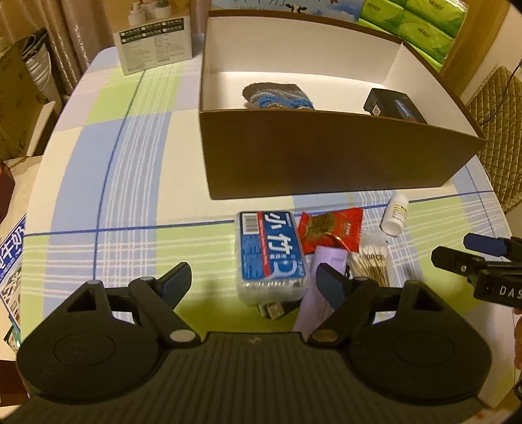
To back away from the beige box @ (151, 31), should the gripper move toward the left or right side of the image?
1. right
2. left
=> 1
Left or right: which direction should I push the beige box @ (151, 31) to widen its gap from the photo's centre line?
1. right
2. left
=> 2
